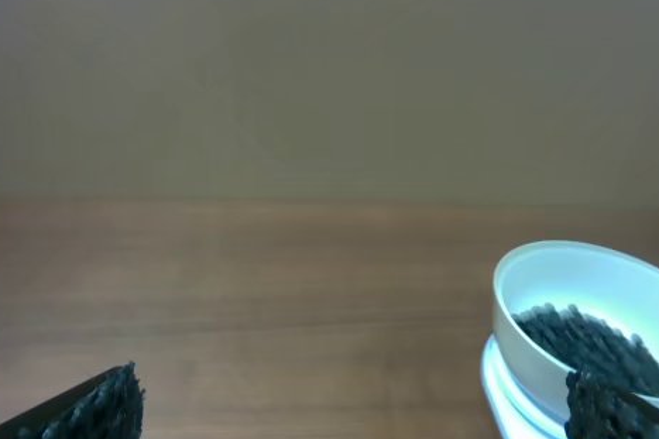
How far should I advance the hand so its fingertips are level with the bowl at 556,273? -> 0.28 meters
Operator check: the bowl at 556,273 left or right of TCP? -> right
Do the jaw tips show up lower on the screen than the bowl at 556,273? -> yes
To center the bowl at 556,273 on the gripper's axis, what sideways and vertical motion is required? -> right 0.17 meters; down 0.14 meters
